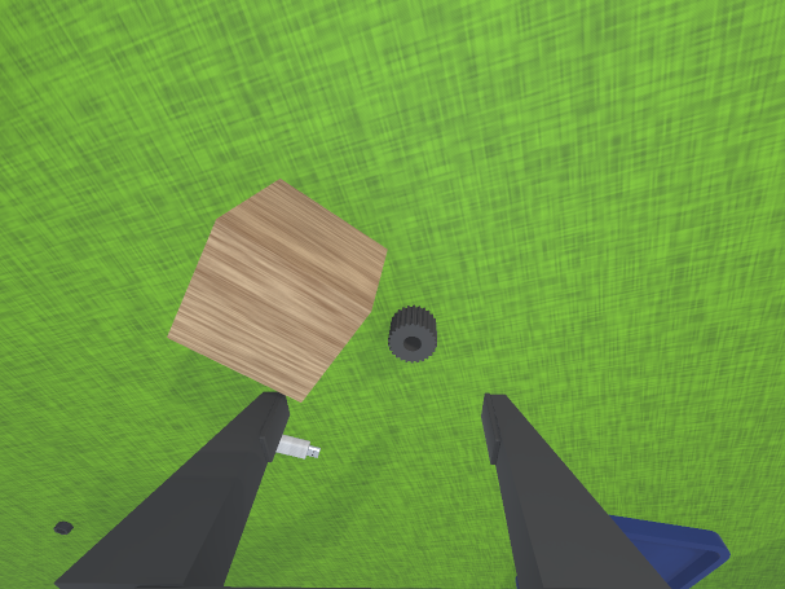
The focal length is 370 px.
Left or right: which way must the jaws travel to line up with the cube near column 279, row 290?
left
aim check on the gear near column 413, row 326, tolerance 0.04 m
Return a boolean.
true
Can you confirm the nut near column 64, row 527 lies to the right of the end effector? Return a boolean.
false
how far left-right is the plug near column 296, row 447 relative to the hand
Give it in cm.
left: 5.8
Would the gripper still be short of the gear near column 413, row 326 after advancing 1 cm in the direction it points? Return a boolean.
true
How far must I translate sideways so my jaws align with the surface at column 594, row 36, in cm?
right: 6.7
